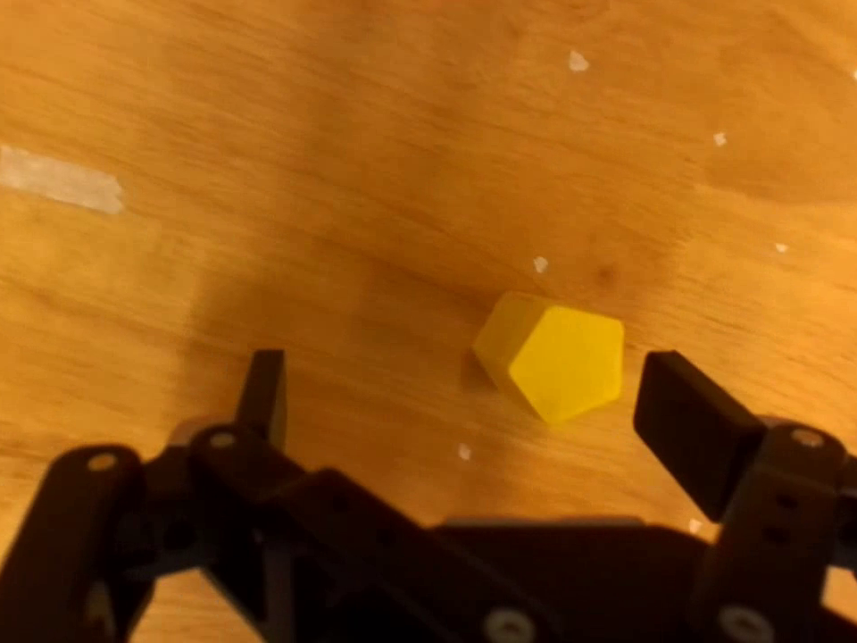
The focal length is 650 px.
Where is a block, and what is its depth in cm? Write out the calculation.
Position in the image: (565, 363)
Endpoints: (474, 340), (621, 382)
Apparent size = √((621 − 474)² + (382 − 340)²) = 153 px
Physical size ≈ 5.5 cm
Depth = focal length × physical size ÷ apparent size = 650 × 5.5 ÷ 153 = 23.4 cm
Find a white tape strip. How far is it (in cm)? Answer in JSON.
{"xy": [60, 179], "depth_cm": 23.7}
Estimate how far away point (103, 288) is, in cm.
24.4
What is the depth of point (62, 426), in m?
0.249
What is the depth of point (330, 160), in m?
0.246
